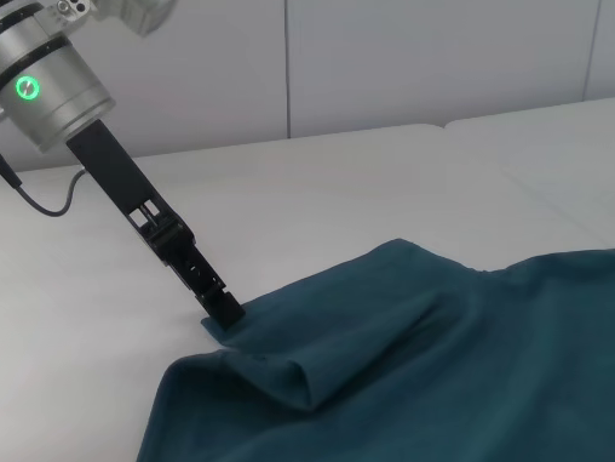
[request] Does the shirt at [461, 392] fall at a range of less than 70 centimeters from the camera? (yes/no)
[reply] Yes.
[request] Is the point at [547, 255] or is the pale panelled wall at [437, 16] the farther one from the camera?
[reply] The more distant is the pale panelled wall at [437, 16].
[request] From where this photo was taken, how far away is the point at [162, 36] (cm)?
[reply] The depth is 75.4 centimeters.
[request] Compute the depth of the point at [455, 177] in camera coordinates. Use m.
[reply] 0.732 meters.
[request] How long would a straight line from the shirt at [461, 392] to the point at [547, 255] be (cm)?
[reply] Straight line: 17.5 centimeters.
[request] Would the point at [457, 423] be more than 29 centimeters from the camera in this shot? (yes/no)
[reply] Yes.
